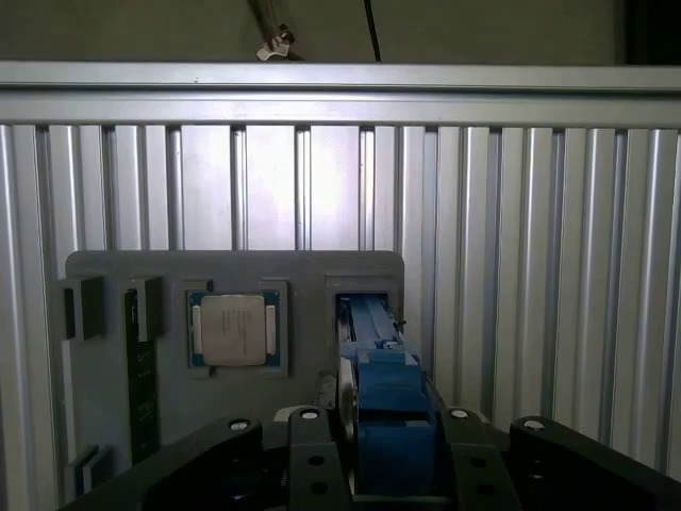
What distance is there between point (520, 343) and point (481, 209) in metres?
0.09

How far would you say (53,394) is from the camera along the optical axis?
266 mm

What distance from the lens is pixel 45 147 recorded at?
0.835 feet

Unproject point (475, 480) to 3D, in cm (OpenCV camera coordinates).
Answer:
(2.6, 4.2, 8.0)

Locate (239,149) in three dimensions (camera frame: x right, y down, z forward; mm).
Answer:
(-62, -68, 256)

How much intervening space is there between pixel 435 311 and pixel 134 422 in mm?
190

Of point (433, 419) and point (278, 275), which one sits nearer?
point (433, 419)

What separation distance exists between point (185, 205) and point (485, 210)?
0.18 meters

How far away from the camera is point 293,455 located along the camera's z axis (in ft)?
0.29

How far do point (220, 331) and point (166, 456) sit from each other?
0.15m

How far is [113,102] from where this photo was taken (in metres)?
0.25

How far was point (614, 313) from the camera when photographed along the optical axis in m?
0.27

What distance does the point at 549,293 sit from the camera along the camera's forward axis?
0.27m

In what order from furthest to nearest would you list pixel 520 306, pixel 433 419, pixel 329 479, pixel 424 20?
1. pixel 424 20
2. pixel 520 306
3. pixel 433 419
4. pixel 329 479

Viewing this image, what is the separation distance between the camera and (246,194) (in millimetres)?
258

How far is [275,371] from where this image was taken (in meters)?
0.25

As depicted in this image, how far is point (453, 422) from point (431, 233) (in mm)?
166

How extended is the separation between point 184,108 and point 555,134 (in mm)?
229

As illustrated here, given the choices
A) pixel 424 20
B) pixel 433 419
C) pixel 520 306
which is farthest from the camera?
pixel 424 20

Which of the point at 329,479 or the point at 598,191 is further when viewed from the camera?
the point at 598,191

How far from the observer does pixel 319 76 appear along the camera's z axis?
0.818 feet

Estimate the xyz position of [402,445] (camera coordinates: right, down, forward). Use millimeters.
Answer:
(16, 49, 111)

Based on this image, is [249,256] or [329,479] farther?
[249,256]
